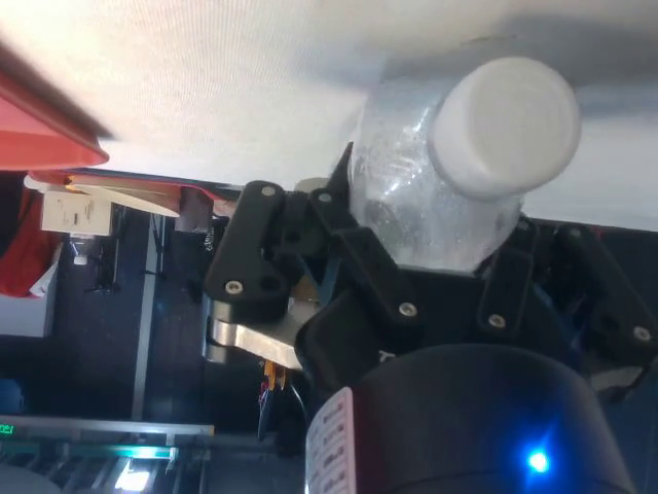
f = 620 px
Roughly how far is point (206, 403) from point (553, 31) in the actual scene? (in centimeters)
Around 451.6 centimeters.

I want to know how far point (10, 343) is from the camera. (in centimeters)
Estimated at 428.4 centimeters.

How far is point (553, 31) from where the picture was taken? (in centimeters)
It's 16.5 centimeters away.

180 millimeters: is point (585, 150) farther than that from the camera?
Yes

